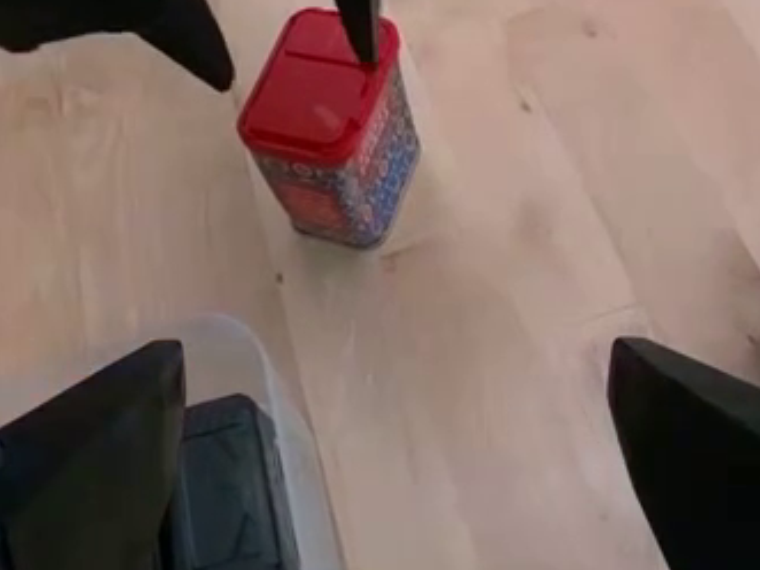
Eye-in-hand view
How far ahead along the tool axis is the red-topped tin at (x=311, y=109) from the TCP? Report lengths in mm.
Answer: 175 millimeters
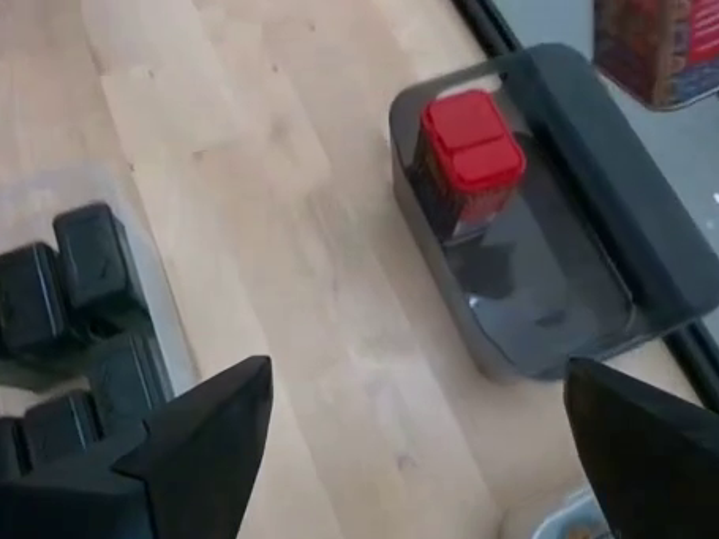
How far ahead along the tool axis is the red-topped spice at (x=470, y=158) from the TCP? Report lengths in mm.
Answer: 208 millimeters
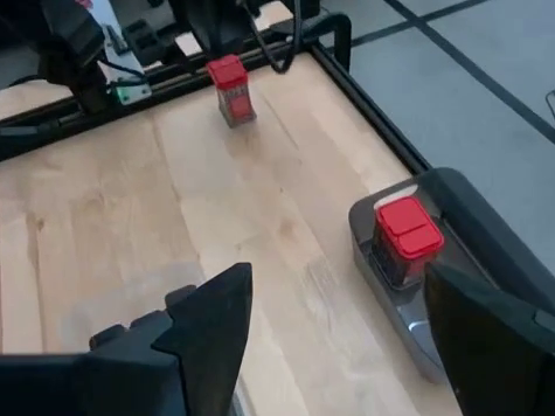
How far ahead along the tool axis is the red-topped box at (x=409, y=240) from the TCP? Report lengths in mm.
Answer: 237 millimeters
